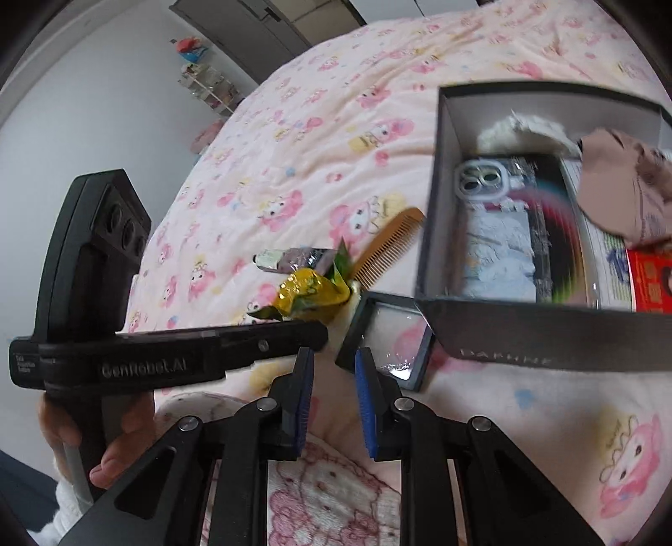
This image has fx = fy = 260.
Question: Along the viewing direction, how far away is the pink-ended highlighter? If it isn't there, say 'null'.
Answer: null

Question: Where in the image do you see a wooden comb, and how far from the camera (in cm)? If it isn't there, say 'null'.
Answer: (391, 244), 25.1 cm

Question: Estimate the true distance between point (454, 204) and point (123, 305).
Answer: 23.6 cm

